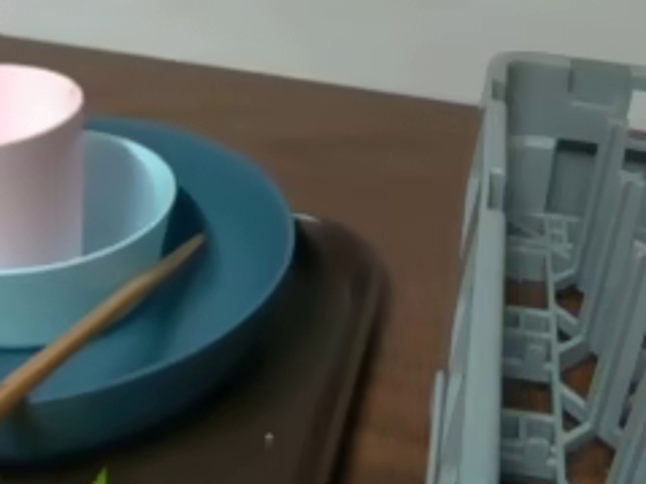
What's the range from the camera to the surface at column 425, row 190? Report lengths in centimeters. 50.3
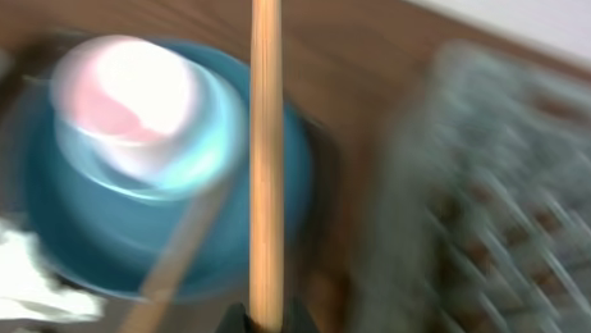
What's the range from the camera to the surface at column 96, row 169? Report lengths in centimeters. 27.2
